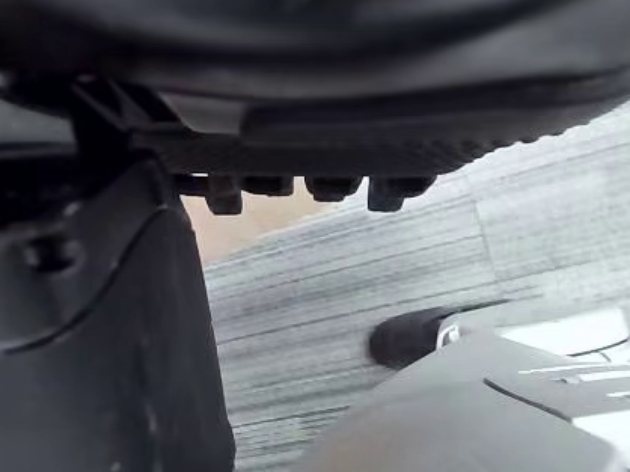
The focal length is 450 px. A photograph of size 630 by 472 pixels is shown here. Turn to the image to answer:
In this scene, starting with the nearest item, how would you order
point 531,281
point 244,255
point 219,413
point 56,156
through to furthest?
point 56,156 < point 219,413 < point 531,281 < point 244,255

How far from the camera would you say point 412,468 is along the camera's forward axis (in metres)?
0.06

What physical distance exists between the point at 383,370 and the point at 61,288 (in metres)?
0.57

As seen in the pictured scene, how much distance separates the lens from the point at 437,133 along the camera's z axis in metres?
0.06

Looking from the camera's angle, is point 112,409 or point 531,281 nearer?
point 112,409

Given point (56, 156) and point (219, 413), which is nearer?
point (56, 156)

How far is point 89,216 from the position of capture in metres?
0.04

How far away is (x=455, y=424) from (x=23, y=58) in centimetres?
7.1

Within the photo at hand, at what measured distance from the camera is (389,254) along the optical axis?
614 millimetres

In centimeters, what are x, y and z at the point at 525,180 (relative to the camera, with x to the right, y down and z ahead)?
(25.5, -6.5, 60.3)

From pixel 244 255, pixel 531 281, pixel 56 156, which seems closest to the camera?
pixel 56 156

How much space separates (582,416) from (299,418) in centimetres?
56.2

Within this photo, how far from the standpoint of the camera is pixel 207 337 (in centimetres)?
6.9

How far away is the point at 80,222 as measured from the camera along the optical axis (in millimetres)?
42

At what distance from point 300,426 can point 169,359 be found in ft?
1.89

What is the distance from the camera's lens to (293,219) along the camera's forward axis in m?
0.65

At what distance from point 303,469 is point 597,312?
1.840ft

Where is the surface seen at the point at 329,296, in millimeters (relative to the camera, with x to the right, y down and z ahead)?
(20, 83, 615)

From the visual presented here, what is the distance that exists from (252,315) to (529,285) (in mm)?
350

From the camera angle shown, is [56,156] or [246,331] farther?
[246,331]

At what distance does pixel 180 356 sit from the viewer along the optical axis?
58mm

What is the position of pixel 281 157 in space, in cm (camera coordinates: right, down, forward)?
(-0.5, -1.2, 7.2)

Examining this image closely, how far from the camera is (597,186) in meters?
0.58
